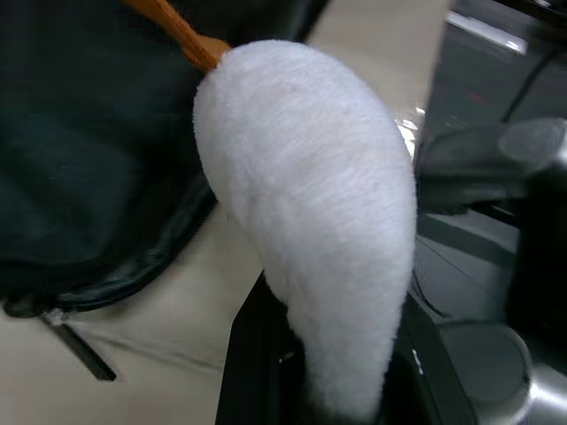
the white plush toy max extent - 6.2 centimeters
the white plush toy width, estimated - 3.0 centimeters
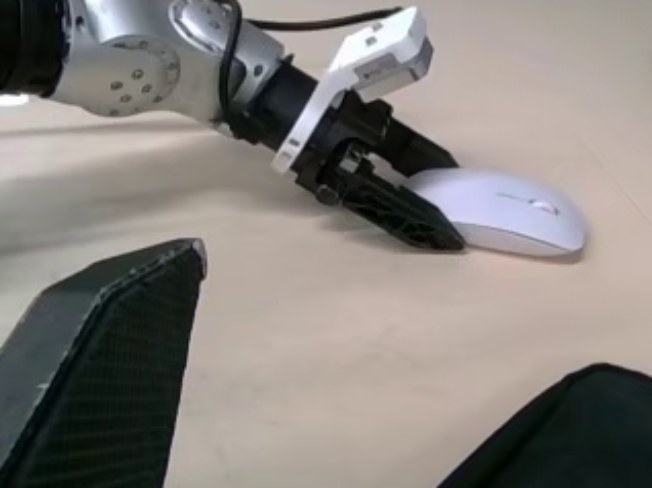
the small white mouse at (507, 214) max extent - 9.9 centimeters
